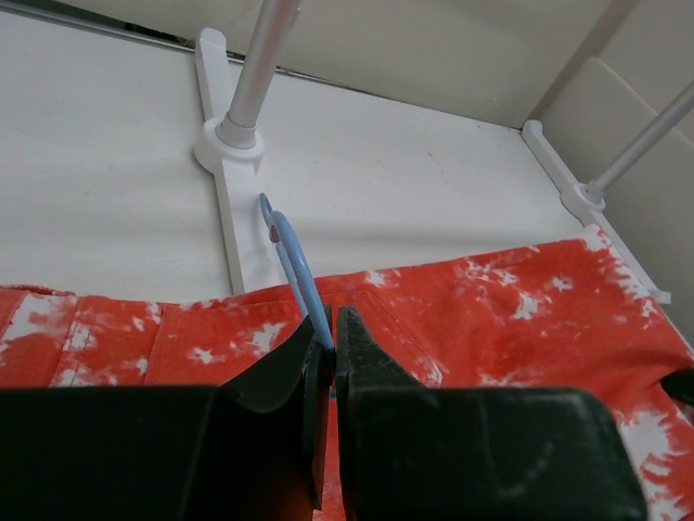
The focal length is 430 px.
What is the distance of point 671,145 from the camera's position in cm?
59.3

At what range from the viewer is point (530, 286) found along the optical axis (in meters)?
0.34

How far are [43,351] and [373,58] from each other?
0.55 metres

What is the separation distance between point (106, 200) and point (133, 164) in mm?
46

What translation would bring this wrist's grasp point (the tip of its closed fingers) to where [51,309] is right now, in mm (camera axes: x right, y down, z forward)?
(-152, 7, 72)

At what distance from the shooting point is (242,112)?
341 millimetres

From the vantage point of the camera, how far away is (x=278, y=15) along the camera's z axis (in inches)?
11.15

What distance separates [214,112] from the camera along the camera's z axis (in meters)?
0.39

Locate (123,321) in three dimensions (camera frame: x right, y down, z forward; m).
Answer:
(-0.127, 0.031, 0.235)

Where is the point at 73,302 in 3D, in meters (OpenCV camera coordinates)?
(-0.150, 0.019, 0.228)

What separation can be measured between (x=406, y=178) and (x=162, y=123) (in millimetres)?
262

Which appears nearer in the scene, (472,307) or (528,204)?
(472,307)

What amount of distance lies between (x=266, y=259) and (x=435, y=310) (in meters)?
0.13

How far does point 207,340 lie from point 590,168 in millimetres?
684

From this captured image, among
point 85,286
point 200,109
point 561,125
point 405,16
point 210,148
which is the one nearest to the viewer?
point 85,286

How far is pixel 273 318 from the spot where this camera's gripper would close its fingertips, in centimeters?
12.2

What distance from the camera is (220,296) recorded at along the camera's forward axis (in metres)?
0.30

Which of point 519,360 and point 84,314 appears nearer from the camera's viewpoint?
point 84,314

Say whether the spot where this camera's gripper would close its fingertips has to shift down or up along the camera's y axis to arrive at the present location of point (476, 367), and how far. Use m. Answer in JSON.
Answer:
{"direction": "down", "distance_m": 0.053}

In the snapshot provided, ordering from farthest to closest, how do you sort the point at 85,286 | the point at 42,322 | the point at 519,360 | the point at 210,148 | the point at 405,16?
the point at 405,16 > the point at 210,148 > the point at 519,360 > the point at 85,286 > the point at 42,322

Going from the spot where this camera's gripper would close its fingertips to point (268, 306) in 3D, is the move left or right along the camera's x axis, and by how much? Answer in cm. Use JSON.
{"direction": "left", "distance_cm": 4.5}

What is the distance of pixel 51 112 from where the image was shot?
1.117 feet

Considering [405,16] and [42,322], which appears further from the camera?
[405,16]

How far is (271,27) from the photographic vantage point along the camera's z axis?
0.29m

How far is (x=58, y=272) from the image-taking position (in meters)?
0.26

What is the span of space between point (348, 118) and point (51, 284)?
0.38 metres

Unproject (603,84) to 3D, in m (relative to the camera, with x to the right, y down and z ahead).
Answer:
(0.408, -0.293, 0.675)
